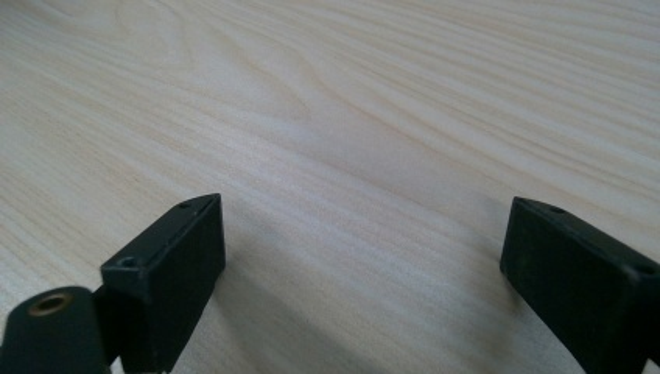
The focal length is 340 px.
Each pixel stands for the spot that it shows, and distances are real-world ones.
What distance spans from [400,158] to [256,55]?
0.252ft

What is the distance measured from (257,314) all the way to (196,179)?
5.0 centimetres

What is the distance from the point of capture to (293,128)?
0.410 ft

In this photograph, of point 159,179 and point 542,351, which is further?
point 159,179

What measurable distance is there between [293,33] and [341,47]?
2.3cm

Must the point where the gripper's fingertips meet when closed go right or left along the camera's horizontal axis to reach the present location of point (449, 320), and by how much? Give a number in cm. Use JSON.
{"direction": "right", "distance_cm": 2.4}

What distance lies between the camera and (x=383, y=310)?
0.311 ft

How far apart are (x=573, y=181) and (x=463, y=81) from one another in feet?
0.179

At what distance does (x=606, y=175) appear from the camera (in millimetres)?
115

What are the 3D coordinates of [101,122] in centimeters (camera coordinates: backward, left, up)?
(-12.7, 8.6, 2.4)

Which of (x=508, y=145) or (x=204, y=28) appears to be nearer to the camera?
(x=508, y=145)

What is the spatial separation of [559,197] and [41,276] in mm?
164

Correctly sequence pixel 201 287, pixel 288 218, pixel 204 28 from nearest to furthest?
1. pixel 201 287
2. pixel 288 218
3. pixel 204 28

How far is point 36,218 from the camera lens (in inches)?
4.25

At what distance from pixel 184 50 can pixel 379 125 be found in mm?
91

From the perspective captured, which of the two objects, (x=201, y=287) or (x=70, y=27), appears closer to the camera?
(x=201, y=287)

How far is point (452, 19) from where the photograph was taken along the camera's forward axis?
0.509 feet

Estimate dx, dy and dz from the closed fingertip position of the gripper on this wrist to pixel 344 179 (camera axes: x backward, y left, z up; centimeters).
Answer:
(-0.2, 0.4, 0.9)

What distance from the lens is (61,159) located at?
0.119 m

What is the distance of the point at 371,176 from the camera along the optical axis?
11.6 centimetres

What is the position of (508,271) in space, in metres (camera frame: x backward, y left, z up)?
(-0.097, -0.051, -0.024)

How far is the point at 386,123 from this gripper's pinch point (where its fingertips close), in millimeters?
35

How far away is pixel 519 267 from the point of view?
0.079 metres

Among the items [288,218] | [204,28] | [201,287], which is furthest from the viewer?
[204,28]

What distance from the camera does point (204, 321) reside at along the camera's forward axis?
0.094 metres

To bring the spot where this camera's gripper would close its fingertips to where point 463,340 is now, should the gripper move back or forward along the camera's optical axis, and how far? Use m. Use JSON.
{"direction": "back", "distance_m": 0.021}

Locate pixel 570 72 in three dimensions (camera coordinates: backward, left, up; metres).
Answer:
(-0.139, -0.100, 0.047)
